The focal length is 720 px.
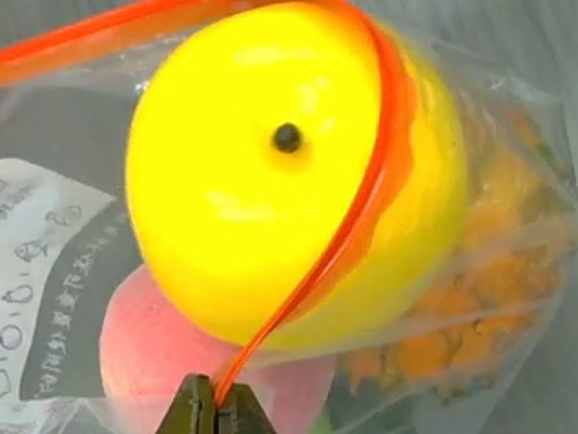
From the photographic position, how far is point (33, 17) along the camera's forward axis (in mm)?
543

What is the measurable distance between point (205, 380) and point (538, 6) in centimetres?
31.2

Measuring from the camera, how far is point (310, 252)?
15.4 cm

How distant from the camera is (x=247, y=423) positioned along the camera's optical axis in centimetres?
11.1

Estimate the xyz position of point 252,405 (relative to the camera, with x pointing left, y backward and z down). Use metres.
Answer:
(0.006, -0.123, 0.033)

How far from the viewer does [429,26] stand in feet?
1.33

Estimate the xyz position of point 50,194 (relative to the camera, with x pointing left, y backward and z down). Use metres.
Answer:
(0.067, -0.198, -0.006)

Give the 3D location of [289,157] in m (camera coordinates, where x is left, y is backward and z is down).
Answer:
(0.000, -0.156, -0.012)

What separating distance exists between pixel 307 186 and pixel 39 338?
0.09 metres

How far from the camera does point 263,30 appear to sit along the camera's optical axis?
0.17 metres

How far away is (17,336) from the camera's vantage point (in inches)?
7.33

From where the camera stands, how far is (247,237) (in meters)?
0.15

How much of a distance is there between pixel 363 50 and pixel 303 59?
0.01 meters

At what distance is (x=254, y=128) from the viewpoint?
0.16m

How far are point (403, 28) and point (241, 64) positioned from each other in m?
0.27

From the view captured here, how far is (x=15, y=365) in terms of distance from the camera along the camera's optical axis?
18.4cm
